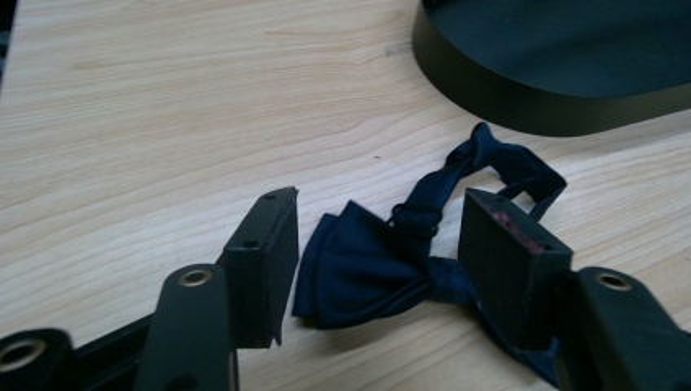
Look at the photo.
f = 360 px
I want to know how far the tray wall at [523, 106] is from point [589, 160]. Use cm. 4.8 centimetres
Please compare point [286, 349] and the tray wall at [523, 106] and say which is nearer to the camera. point [286, 349]
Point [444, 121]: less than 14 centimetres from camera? nope
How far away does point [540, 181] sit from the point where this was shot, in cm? 16.8 centimetres
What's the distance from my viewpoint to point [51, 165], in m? 0.173 metres
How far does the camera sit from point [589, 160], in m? 0.190 metres
